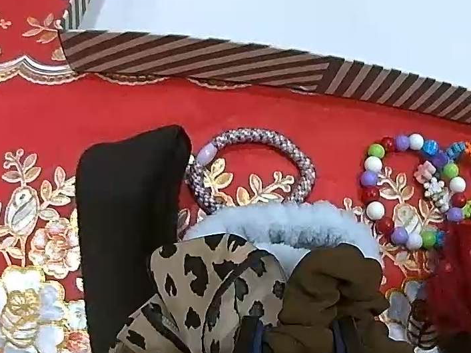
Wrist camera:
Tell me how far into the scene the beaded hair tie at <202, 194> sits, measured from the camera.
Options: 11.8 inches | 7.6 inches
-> 7.6 inches
